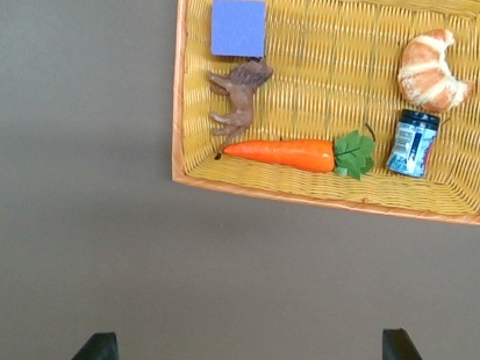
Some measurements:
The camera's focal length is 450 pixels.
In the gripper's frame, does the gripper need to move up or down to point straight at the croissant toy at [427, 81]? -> It's up in the gripper's frame.
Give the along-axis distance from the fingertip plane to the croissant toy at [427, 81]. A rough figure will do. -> The croissant toy at [427, 81] is 0.38 m ahead.
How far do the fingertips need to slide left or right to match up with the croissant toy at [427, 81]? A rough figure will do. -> Looks like 0.19 m to the right.
